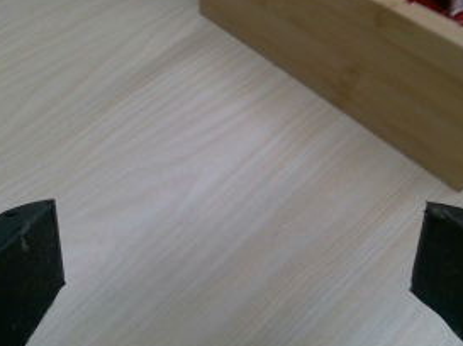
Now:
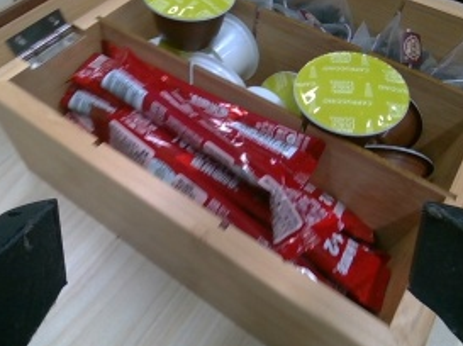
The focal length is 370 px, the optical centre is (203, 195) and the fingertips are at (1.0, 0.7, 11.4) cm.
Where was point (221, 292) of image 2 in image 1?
[377, 87]
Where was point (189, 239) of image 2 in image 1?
[373, 15]
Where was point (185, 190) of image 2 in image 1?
out of view
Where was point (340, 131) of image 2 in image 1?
out of view
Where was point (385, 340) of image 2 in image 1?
out of view
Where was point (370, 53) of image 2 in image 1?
out of view
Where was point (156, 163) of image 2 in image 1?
out of view
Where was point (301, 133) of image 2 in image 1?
out of view
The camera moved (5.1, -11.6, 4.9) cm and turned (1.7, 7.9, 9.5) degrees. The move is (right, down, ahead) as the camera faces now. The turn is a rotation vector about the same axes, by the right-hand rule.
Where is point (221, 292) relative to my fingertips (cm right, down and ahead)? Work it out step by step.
Match in image 1: (377, 87)
Lens distortion: small
With the camera's turn undone = (377, 87) rotated by (-1.7, -7.9, -9.5) degrees = (299, 82)
Parallax in y = 82 - 292 = -210 px
Pixels from centre = 82 - 195 = -113 px
Depth = (focal length × move down - pixels from centre × move ahead) / parallax = (370 × (-11.6) - (-113) × 4.9) / (-210) = (-4292 - (-553.7)) / (-210) = -3738.3 / (-210) = 17.8 cm
Right of the camera = (x - centre x) × depth / focal length = (221 - 203) × 17.8 / 370 = 0.9 cm
Down from the camera = (y - centre y) × depth / focal length = (292 - 195) × 17.8 / 370 = 4.7 cm
From the fingertips = (right, down, depth) - fingertips = (0.9, 4.7, 17.8) - (1.0, 0.7, 11.4) = (-0.1, 4.0, 6.4) cm
Would the fingertips close on that exact spot? no
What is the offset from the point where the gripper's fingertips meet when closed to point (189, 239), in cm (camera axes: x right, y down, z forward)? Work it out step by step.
Match in image 1: (373, 15)
Lens distortion: small
With the camera's turn undone = (373, 15) rotated by (-1.7, -7.9, -9.5) degrees = (284, 16)
Parallax in y = 16 - 239 = -223 px
Pixels from centre = 16 - 195 = -179 px
Depth = (focal length × move down - pixels from centre × move ahead) / parallax = (370 × (-11.6) - (-179) × 4.9) / (-223) = (-4292 - (-877.1)) / (-223) = -3414.9 / (-223) = 15.3 cm
Right of the camera = (x - centre x) × depth / focal length = (189 - 203) × 15.3 / 370 = -0.6 cm
Down from the camera = (y - centre y) × depth / focal length = (239 - 195) × 15.3 / 370 = 1.8 cm
From the fingertips = (right, down, depth) - fingertips = (-0.6, 1.8, 15.3) - (1.0, 0.7, 11.4) = (-1.6, 1.1, 3.9) cm
Would the fingertips close on that exact spot? no
